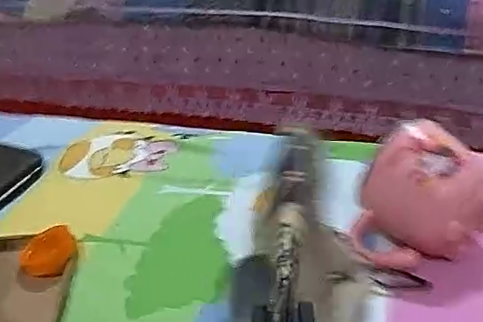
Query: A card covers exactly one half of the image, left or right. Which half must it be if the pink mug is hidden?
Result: right
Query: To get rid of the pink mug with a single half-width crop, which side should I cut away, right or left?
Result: right
